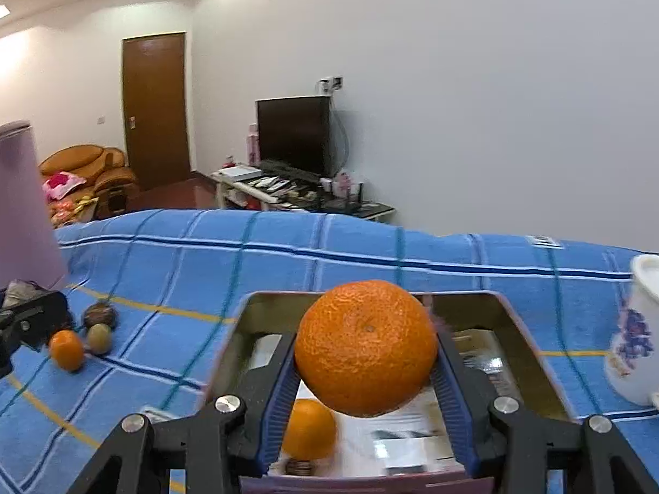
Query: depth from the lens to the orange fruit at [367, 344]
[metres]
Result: Approx. 0.094 metres.
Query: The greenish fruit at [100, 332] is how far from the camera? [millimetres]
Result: Approx. 220 millimetres.
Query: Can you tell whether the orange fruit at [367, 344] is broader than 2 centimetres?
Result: Yes.
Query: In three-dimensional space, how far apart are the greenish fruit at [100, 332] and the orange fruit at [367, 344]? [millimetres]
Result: Approx. 270 millimetres.
